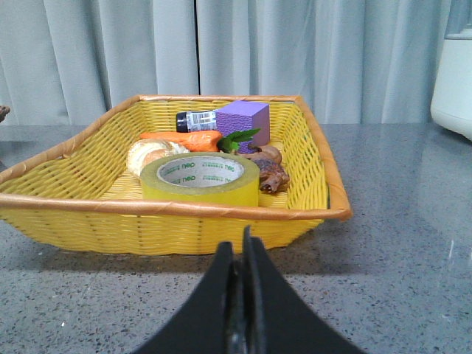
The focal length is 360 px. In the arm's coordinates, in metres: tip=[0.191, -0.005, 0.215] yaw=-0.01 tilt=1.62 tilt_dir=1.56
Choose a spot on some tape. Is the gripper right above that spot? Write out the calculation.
Tape: pixel (200, 179)
Where the gripper would land: below the picture
Offset right in the picture ≈ -0.042 m
Offset up in the picture ≈ 0.261 m
Picture right, in the arm's axes = (cos(yaw), sin(yaw)) = (cos(-0.01), sin(-0.01)) = (1.000, -0.010)
Picture up, in the arm's axes = (-sin(yaw), cos(yaw)) = (0.010, 1.000)
Move = offset right × picture right + offset up × picture up = -0.042 × (1.000, -0.010) + 0.261 × (0.010, 1.000) = (-0.039, 0.261) m
New position = tip + move = (0.191, -0.005) + (-0.039, 0.261) = (0.152, 0.256) m
Length of the move = √((-0.039)² + 0.261²) = 0.264 m
Lined up (within 0.02 m)? 0.264 ≥ 0.02, so no
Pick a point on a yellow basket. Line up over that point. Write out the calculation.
Yellow basket: pixel (178, 222)
Where the gripper would land: below the picture
Offset right in the picture ≈ -0.046 m
Offset up in the picture ≈ 0.140 m
Picture right, in the arm's axes = (cos(yaw), sin(yaw)) = (cos(-0.01), sin(-0.01)) = (1.000, -0.010)
Picture up, in the arm's axes = (-sin(yaw), cos(yaw)) = (0.010, 1.000)
Move = offset right × picture right + offset up × picture up = -0.046 × (1.000, -0.010) + 0.140 × (0.010, 1.000) = (-0.045, 0.140) m
New position = tip + move = (0.191, -0.005) + (-0.045, 0.140) = (0.146, 0.135) m
Length of the move = √((-0.045)² + 0.140²) = 0.147 m
Lined up to begin with (within 0.02 m)? 0.147 ≥ 0.02, so no
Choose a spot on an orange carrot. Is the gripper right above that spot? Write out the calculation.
Orange carrot: pixel (181, 137)
Where the gripper would land: below the picture
Offset right in the picture ≈ -0.082 m
Offset up in the picture ≈ 0.402 m
Picture right, in the arm's axes = (cos(yaw), sin(yaw)) = (cos(-0.01), sin(-0.01)) = (1.000, -0.010)
Picture up, in the arm's axes = (-sin(yaw), cos(yaw)) = (0.010, 1.000)
Move = offset right × picture right + offset up × picture up = -0.082 × (1.000, -0.010) + 0.402 × (0.010, 1.000) = (-0.078, 0.403) m
New position = tip + move = (0.191, -0.005) + (-0.078, 0.403) = (0.113, 0.398) m
Length of the move = √((-0.078)² + 0.403²) = 0.410 m
Lined up (within 0.02 m)? 0.410 ≥ 0.02, so no
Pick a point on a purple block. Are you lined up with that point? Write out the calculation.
Purple block: pixel (243, 119)
Where the gripper would land: below the picture
Offset right in the picture ≈ 0.007 m
Offset up in the picture ≈ 0.405 m
Picture right, in the arm's axes = (cos(yaw), sin(yaw)) = (cos(-0.01), sin(-0.01)) = (1.000, -0.010)
Picture up, in the arm's axes = (-sin(yaw), cos(yaw)) = (0.010, 1.000)
Move = offset right × picture right + offset up × picture up = 0.007 × (1.000, -0.010) + 0.405 × (0.010, 1.000) = (0.011, 0.405) m
New position = tip + move = (0.191, -0.005) + (0.011, 0.405) = (0.202, 0.400) m
Length of the move = √(0.011² + 0.405²) = 0.405 m
Lined up (within 0.02 m)? 0.405 ≥ 0.02, so no
